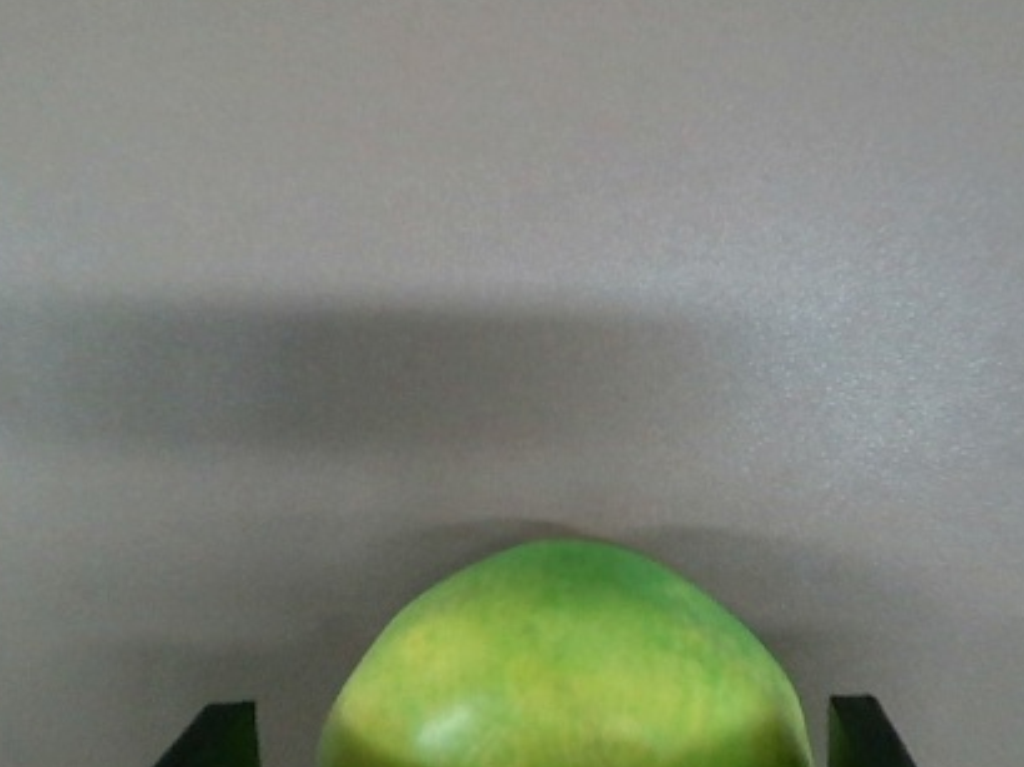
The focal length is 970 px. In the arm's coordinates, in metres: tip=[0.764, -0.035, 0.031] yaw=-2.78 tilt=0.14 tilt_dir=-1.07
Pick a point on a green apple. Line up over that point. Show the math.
Green apple: pixel (565, 763)
Spot straight below the gripper: (544, 718)
Offset right in the image: about 0.006 m
Offset up in the image: about 0.004 m
Image right, in the arm's axes = (cos(yaw), sin(yaw)) = (cos(-2.78), sin(-2.78)) = (-0.935, -0.354)
Image up, in the arm's axes = (-sin(yaw), cos(yaw)) = (0.354, -0.935)
Move = offset right * image right + offset up * image up = 0.006 * (-0.935, -0.354) + 0.004 * (0.354, -0.935) = (-0.004, -0.006) m
Goal = tip + move = (0.764, -0.035) + (-0.004, -0.006) = (0.760, -0.041) m
Distance to move = sqrt((-0.004)^2 + (-0.006)^2) = 0.007 m
Lined up already (within 0.02 m)? 0.007 < 0.02, so yes
